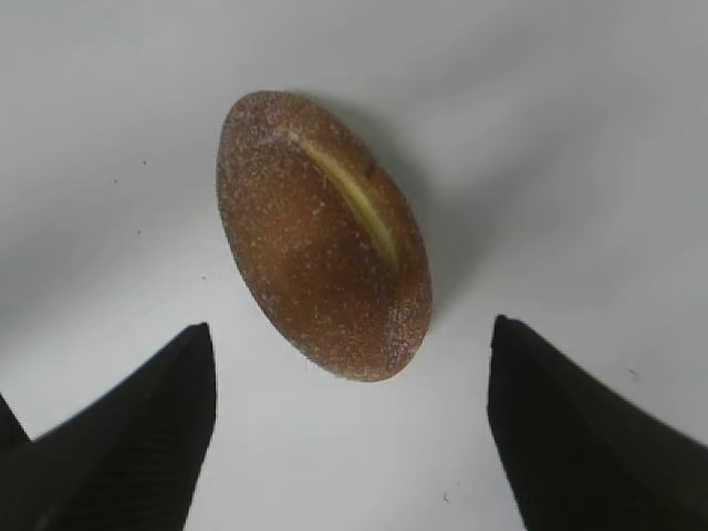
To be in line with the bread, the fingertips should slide 1.1 centimeters left.
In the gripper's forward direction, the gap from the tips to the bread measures 5.6 centimeters.
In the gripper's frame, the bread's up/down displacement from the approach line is 0.3 centimeters up.
